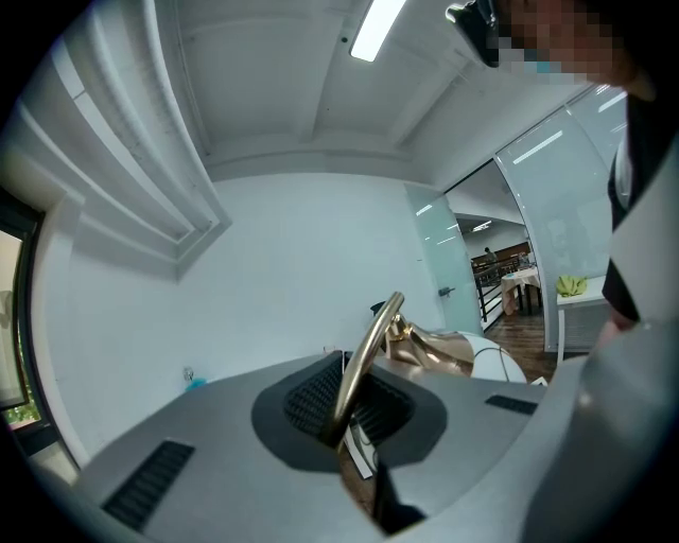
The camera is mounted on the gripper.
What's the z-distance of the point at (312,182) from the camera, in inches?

56.1 in.

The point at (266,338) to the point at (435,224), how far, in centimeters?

It comes to 216.8 cm.

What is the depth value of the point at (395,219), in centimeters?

Somewhere near 161.7 cm.

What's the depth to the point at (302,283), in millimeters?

Somewhere near 1237 mm.

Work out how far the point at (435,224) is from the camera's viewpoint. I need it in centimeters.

Roughly 178.3 cm from the viewpoint.

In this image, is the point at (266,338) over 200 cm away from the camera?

No.

